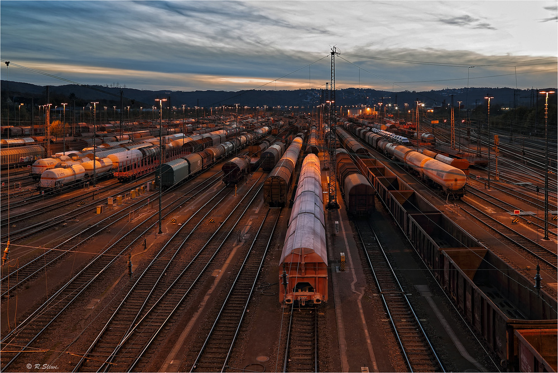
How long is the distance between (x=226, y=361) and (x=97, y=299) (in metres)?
7.91

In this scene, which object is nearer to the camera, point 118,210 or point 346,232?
point 346,232

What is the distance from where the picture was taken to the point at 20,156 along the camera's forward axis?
57.2 metres

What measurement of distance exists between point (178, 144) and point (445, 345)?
46.7 metres

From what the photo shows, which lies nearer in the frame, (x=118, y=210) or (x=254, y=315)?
(x=254, y=315)

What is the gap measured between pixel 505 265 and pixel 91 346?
1537 cm

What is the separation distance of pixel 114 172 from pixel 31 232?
21.2m

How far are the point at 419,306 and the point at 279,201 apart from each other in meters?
18.9

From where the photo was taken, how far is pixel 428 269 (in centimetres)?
2092

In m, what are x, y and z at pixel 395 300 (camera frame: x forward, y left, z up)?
(17.94, -4.99, -4.83)

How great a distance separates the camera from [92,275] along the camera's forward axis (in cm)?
2084

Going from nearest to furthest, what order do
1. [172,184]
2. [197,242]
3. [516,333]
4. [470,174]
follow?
[516,333]
[197,242]
[172,184]
[470,174]

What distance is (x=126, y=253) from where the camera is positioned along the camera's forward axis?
24234 millimetres

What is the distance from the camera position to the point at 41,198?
3881 centimetres

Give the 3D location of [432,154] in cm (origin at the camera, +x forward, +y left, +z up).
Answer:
(5250, -1913, 404)

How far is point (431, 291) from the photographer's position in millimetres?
18766

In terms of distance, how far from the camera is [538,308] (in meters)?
13.6

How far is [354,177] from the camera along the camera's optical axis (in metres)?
33.0

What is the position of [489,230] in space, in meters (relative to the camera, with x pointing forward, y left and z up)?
(28.11, -14.09, -2.91)

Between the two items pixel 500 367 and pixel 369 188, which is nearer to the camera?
pixel 500 367

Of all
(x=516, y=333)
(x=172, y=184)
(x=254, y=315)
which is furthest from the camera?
(x=172, y=184)

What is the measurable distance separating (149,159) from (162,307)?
37591mm

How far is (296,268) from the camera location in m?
16.7
